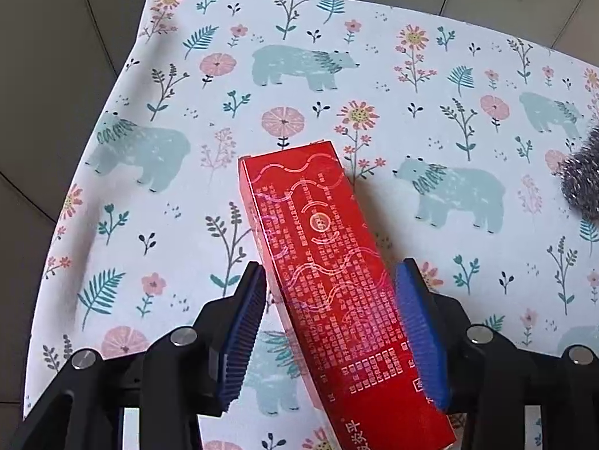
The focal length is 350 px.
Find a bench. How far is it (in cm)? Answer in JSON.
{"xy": [198, 113], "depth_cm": 18.1}
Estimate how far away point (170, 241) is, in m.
0.15
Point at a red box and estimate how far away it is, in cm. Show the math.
Pixel: (335, 296)
Edge pixels: (286, 330), (392, 286)
Size in the image = sqrt((392 - 286)^2 + (330 - 286)^2) = 115 px
Real size: about 4.0 cm
Depth = focal length * real size / size in the image = 350 * 4.0 / 115 = 12.2 cm
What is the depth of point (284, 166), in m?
0.14
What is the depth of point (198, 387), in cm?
6.6
